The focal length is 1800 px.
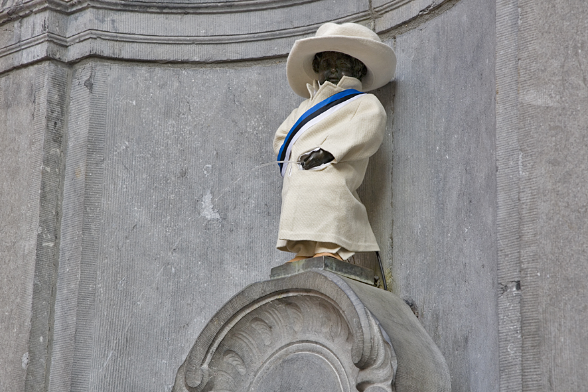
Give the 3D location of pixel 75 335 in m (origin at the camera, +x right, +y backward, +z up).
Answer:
(-1.05, -8.72, -0.67)

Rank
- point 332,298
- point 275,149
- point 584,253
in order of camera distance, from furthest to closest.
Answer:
1. point 275,149
2. point 332,298
3. point 584,253

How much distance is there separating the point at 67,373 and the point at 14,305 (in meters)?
0.54

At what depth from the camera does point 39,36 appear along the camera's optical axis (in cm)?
962

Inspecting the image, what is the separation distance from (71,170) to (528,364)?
155 inches

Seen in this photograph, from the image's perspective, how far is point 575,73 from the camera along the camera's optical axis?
616cm

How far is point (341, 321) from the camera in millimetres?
7035

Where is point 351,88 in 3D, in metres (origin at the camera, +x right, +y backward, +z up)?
(0.26, -8.13, 0.49)

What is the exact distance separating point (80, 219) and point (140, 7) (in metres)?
1.33

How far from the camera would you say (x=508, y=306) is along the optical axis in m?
6.20

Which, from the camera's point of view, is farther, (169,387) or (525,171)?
(169,387)

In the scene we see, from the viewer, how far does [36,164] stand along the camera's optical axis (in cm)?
927

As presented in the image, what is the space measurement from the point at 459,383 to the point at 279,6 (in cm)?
298

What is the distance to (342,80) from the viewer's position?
809 centimetres

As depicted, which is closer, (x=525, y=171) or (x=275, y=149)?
(x=525, y=171)

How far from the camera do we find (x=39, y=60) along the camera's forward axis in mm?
9586

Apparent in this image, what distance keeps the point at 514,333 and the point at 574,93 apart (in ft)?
2.75

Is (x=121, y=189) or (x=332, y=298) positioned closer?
(x=332, y=298)

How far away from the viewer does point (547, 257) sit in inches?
236

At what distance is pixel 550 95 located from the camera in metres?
6.27

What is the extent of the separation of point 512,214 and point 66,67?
395cm

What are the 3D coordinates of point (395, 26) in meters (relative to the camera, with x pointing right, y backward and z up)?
(0.50, -8.86, 0.83)

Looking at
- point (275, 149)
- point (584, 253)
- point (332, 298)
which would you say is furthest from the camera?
point (275, 149)
